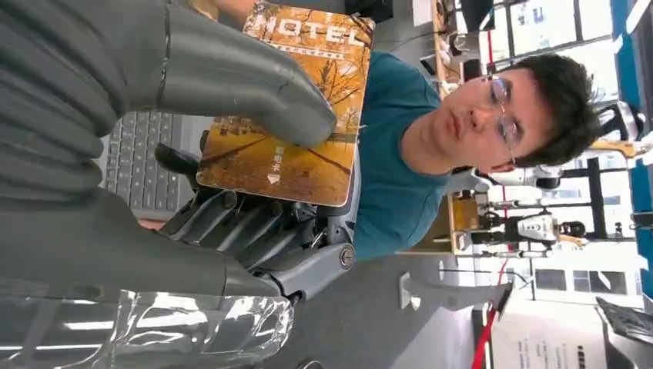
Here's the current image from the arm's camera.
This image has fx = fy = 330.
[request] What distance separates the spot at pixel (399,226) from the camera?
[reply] about 60.5cm
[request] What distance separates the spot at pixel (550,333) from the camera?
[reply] about 444.3cm
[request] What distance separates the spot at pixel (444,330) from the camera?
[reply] about 409.7cm
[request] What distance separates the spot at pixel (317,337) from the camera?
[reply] about 201.4cm
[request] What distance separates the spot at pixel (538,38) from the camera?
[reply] about 392.7cm
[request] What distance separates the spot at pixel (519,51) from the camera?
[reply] about 404.5cm
